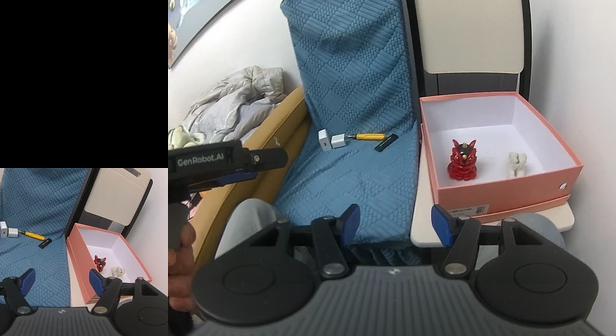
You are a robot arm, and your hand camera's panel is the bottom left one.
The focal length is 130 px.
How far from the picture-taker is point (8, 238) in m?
0.50

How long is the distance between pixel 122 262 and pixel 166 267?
0.861ft

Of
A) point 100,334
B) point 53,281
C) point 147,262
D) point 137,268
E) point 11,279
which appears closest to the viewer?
point 100,334

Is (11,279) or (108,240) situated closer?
(11,279)

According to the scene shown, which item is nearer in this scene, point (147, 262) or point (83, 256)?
point (83, 256)

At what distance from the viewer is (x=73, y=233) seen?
607mm

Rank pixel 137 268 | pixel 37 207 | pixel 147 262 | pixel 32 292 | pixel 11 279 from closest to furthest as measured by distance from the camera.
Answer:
pixel 11 279 < pixel 32 292 < pixel 37 207 < pixel 137 268 < pixel 147 262

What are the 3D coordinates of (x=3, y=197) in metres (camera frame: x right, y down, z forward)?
(-0.331, -0.231, 0.449)

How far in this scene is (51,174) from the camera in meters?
0.47

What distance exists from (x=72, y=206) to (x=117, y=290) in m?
0.54

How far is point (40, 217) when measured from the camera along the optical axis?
0.56 m

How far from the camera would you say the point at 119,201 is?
2.016 ft

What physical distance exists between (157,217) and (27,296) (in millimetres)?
788

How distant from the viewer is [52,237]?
2.067 feet

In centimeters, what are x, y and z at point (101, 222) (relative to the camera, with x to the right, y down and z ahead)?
(16.8, -27.3, 120.7)

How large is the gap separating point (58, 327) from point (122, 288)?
6.4 cm

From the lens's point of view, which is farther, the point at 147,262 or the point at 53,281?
the point at 147,262

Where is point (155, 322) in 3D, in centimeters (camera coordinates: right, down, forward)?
(3.8, 3.5, 5.3)

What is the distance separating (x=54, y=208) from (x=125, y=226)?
42.9 cm

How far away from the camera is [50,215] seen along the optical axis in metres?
0.57

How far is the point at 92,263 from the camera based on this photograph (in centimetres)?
44.7

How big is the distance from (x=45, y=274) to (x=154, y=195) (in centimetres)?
79.5

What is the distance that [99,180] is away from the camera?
1.723 feet
